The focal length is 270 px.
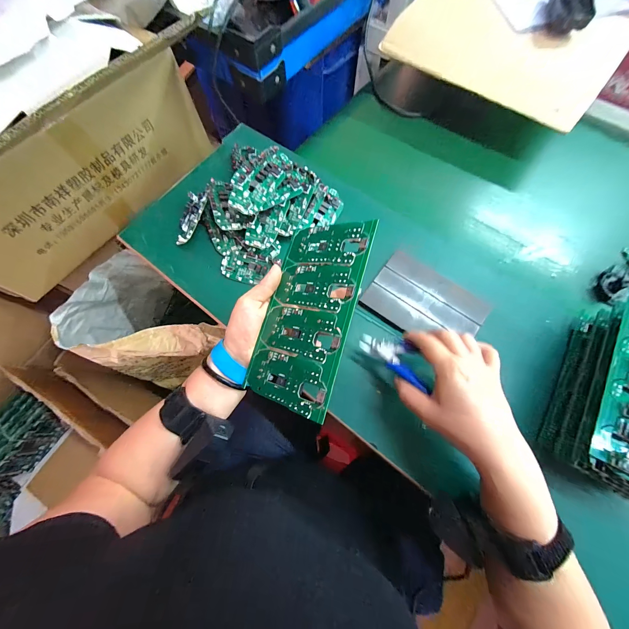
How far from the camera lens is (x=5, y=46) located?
13.80 inches

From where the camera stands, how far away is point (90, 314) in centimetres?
60.0

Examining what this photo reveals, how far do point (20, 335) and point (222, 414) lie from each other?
0.62 meters

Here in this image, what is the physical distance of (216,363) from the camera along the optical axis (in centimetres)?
30.1

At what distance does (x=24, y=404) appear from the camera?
606mm

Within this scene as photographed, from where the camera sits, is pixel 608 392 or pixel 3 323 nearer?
pixel 608 392

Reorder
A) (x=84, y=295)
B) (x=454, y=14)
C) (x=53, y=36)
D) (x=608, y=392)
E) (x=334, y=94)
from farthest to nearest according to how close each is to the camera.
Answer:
(x=334, y=94), (x=84, y=295), (x=454, y=14), (x=53, y=36), (x=608, y=392)

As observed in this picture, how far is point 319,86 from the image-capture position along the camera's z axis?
0.69 meters

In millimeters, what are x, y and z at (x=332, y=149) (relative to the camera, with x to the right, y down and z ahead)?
(41, -366, 609)

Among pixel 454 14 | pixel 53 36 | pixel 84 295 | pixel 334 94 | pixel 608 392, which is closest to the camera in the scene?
pixel 608 392

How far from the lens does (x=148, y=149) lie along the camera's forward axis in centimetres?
53.8

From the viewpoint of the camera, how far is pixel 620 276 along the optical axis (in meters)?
0.39

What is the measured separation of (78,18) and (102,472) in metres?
0.59

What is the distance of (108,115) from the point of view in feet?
1.49

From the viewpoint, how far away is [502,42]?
43.8 cm

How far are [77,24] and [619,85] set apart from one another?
86.8cm

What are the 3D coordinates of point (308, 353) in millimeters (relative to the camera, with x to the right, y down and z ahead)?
(-6, 36, 257)

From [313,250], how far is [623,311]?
1.119 ft

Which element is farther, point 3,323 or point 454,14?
point 3,323

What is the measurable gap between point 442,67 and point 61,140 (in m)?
0.62

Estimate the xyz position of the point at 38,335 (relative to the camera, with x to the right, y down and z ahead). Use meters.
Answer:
(-0.640, 0.049, 0.637)

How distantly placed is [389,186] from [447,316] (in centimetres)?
38.9
